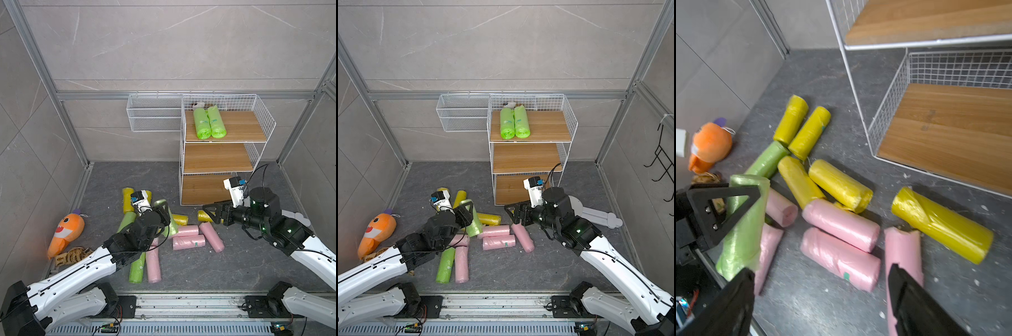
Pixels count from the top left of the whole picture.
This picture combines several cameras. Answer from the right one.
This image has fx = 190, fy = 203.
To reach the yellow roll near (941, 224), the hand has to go right.
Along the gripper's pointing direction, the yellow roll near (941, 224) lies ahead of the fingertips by 15 cm.
